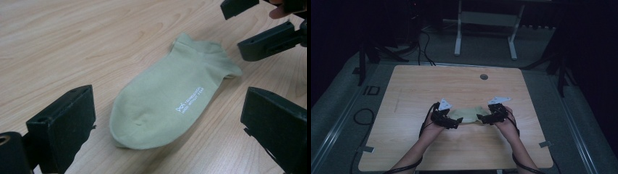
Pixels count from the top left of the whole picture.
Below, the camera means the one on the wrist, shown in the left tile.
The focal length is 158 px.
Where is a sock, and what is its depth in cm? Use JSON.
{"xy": [170, 101], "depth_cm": 17.9}
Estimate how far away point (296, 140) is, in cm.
6.2
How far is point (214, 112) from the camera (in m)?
0.180
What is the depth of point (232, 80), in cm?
21.1
